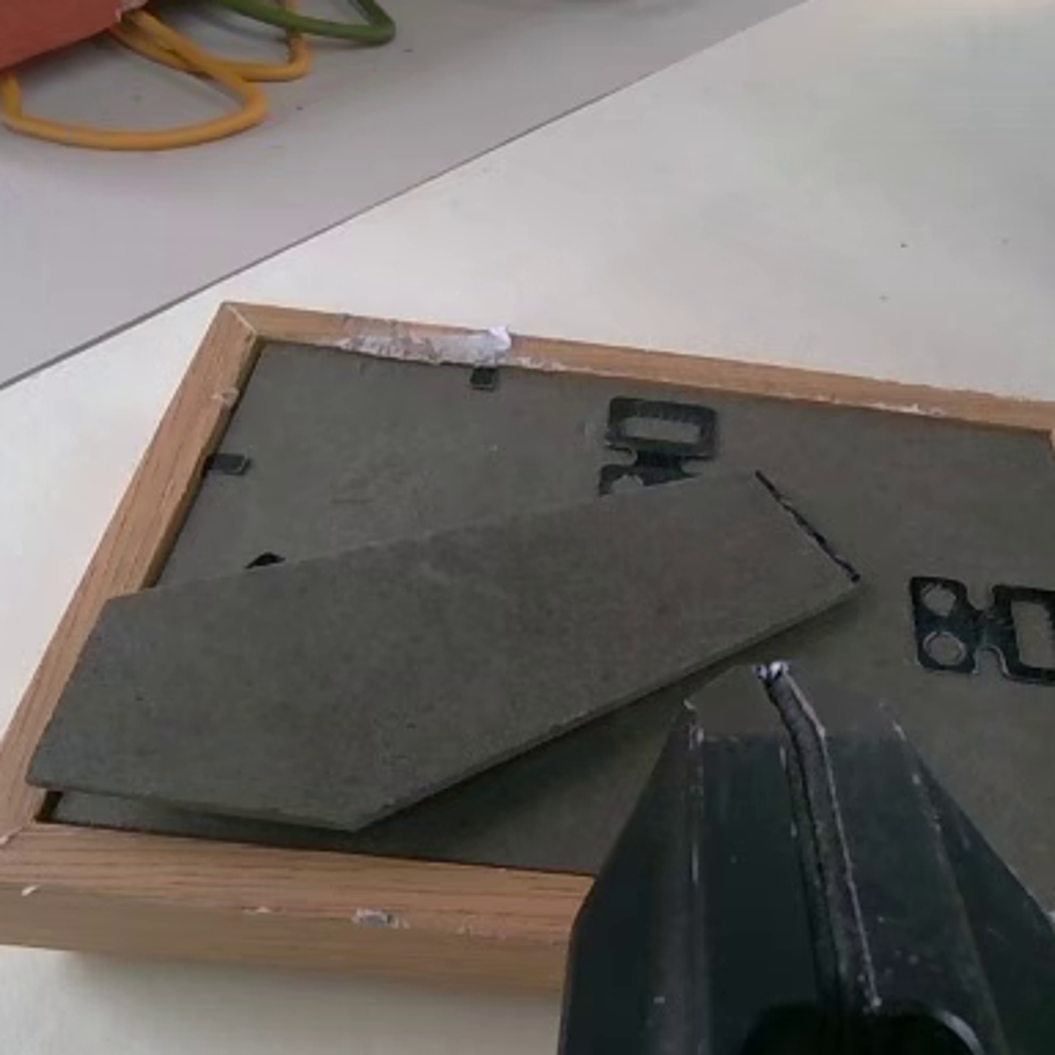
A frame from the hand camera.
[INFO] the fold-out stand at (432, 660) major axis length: 11.5 centimeters
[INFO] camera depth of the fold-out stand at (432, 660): 14.5 centimeters
